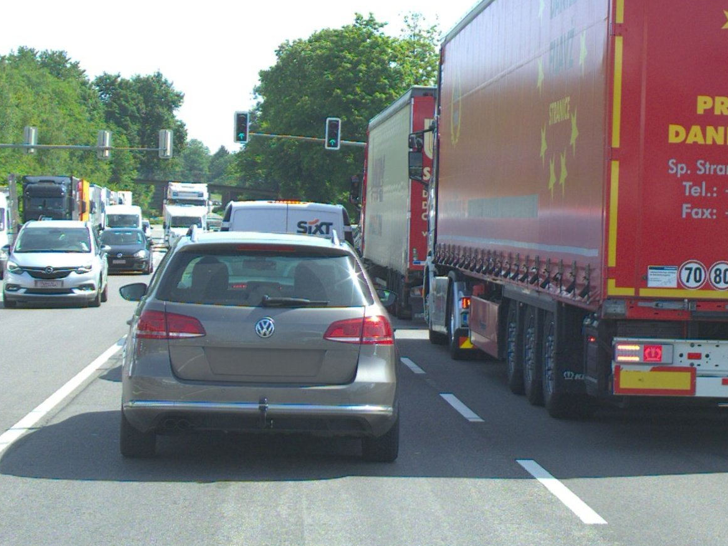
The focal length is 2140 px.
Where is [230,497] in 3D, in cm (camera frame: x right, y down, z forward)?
(-73, 123, 1175)

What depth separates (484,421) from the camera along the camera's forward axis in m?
16.9

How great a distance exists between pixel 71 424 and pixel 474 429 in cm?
305

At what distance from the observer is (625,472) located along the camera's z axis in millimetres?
13835

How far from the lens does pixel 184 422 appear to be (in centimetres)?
1326

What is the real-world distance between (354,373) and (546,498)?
1.47 m

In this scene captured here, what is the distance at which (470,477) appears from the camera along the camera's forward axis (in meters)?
13.1

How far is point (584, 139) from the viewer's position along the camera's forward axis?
16396mm

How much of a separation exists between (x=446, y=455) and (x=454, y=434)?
1352 millimetres

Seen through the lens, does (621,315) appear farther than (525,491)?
Yes

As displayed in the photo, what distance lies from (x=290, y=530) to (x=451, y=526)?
85 cm

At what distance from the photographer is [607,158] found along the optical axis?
49.1 ft

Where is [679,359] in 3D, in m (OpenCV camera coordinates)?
(2.18, 0.59, 14.85)

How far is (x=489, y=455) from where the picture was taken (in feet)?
47.0

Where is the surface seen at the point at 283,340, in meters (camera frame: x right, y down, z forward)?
(-0.48, 0.40, 12.69)

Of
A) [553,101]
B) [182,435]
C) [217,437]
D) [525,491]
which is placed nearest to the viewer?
[525,491]

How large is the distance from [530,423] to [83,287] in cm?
2424

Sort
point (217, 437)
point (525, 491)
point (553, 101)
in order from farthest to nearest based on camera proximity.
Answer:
1. point (553, 101)
2. point (217, 437)
3. point (525, 491)

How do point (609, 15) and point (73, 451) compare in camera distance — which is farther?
point (609, 15)

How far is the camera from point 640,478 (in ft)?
44.9

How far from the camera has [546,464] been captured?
14.0 meters

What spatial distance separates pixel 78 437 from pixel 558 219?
488cm

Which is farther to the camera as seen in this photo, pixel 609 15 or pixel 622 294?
pixel 609 15
